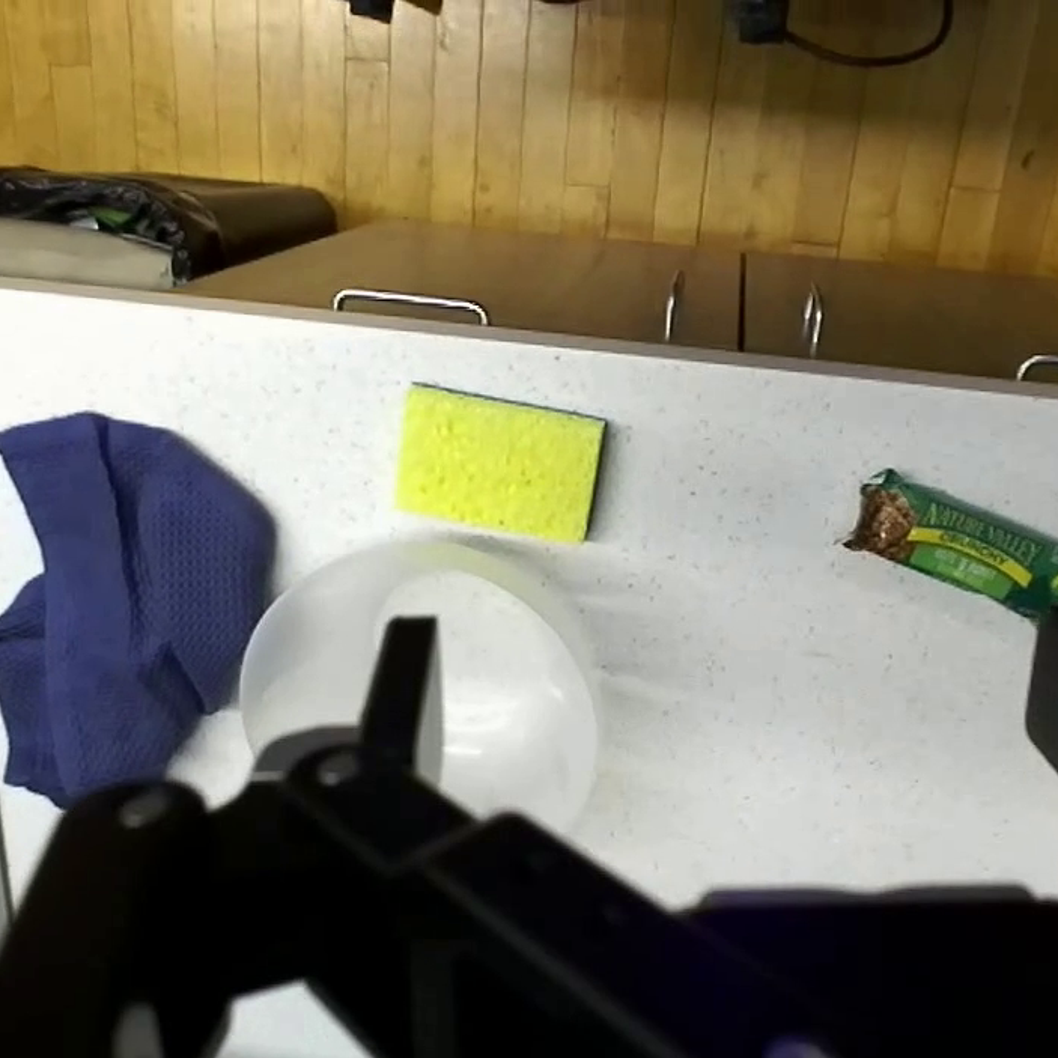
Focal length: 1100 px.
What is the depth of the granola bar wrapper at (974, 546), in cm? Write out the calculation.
Real size: about 4.4 cm
Opposite edges: (960, 587), (987, 512)
Size in pixels = sqrt((987 - 960)^2 + (587 - 512)^2) = 80 px
Depth = focal length * real size / size in pixels = 1100 * 4.4 / 80 = 60.5 cm
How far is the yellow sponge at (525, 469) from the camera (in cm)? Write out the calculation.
Real size: about 11.0 cm
Opposite edges: (402, 446), (594, 483)
Size in pixels = sqrt((594 - 402)^2 + (483 - 446)^2) = 196 px
Depth = focal length * real size / size in pixels = 1100 * 11.0 / 196 = 61.7 cm
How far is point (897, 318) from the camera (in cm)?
90.0
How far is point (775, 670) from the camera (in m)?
0.64
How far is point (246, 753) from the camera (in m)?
0.72
